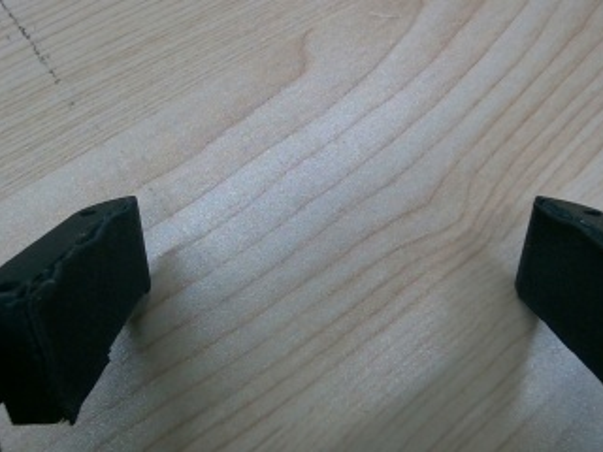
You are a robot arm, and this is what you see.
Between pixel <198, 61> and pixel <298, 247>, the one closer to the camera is pixel <298, 247>.
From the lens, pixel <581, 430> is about four inches away.
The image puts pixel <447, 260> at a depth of four inches.
